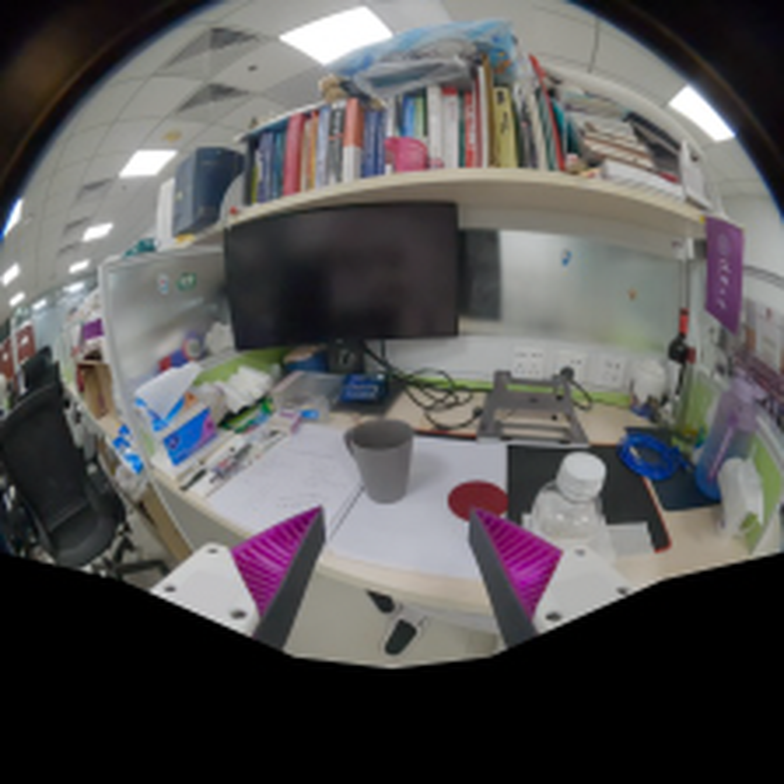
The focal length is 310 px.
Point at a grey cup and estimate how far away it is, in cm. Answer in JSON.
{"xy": [379, 460], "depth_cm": 36.8}
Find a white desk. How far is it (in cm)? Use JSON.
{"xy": [404, 526], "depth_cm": 37.3}
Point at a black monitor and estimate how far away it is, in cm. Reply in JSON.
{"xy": [344, 271], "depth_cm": 63.7}
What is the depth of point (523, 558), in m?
0.096
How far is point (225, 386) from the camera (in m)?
0.616
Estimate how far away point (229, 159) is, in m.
0.531
